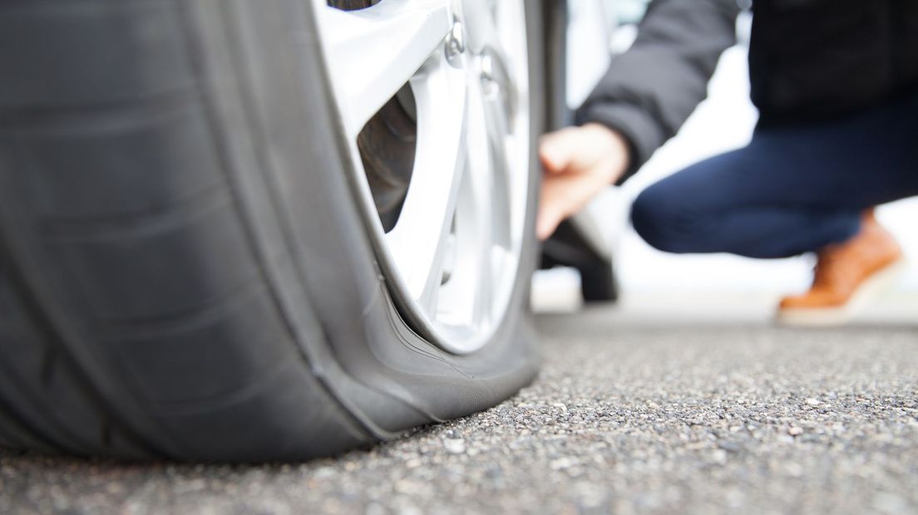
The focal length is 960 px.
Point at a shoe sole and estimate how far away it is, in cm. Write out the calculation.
Position in the image: (849, 306)
Endpoints: (780, 325), (907, 267)
Apparent size = √((907 − 780)² + (325 − 267)²) = 140 px
Real size ≈ 20.7 cm
Distance = focal length × real size ÷ apparent size = 960 × 20.7 ÷ 140 = 141.9 cm
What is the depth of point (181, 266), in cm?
63.2
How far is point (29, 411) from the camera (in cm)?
66.5
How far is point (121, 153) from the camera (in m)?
0.62
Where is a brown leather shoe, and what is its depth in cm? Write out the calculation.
Position in the image: (846, 277)
Endpoints: (788, 325), (891, 236)
Apparent size = √((891 − 788)² + (325 − 236)²) = 136 px
Real size ≈ 20.2 cm
Distance = focal length × real size ÷ apparent size = 960 × 20.2 ÷ 136 = 142.6 cm
